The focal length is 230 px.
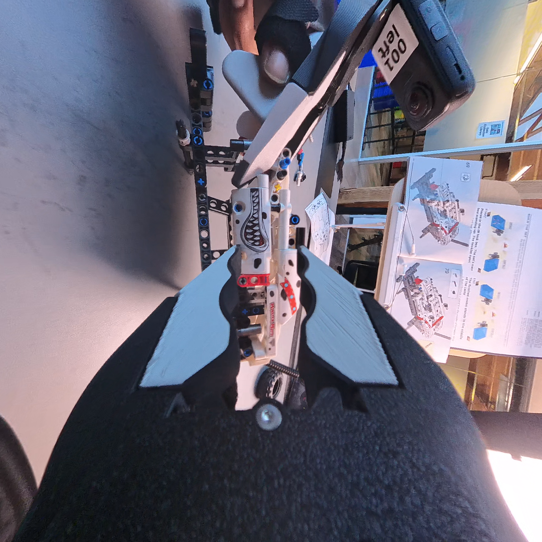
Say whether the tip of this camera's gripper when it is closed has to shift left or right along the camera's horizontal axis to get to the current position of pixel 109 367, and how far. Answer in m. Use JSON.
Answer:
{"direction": "left", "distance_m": 0.047}

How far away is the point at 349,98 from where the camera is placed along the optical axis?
51.8 centimetres

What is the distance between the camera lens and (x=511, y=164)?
406.1 cm

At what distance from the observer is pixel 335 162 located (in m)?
0.574

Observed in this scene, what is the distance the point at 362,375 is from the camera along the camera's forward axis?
64 millimetres

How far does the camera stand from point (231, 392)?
0.277 metres

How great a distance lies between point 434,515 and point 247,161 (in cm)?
15.2

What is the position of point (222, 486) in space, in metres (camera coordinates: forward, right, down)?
(0.042, -0.009, 0.040)

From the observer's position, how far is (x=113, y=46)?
14.6 cm

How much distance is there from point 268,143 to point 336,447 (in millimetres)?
144

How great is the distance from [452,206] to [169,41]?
488 millimetres

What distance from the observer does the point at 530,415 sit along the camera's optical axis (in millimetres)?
405

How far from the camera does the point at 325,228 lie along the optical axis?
52.1cm

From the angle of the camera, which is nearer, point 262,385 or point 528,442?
point 262,385

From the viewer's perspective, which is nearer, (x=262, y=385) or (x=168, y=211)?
(x=168, y=211)

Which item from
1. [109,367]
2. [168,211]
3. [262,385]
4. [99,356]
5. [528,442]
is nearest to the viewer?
[109,367]

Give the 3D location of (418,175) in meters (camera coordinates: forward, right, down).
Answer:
(0.430, 0.279, -0.181)

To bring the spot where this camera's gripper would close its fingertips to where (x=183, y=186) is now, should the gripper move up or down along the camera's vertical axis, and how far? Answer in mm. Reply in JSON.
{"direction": "up", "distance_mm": 61}

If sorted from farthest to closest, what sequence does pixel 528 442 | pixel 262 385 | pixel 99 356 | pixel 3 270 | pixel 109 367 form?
1. pixel 528 442
2. pixel 262 385
3. pixel 99 356
4. pixel 3 270
5. pixel 109 367

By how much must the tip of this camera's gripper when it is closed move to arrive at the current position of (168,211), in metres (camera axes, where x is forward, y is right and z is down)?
(0.042, -0.088, -0.036)

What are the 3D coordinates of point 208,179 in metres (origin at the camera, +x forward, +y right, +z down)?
(0.228, -0.062, -0.092)

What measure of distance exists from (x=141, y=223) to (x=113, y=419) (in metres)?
0.155

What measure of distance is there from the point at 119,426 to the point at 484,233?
0.587m

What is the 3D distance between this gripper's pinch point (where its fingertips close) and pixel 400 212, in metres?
0.374

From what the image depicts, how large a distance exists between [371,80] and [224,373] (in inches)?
213.55

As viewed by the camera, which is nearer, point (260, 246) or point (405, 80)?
point (260, 246)

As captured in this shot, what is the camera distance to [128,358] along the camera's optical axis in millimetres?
69
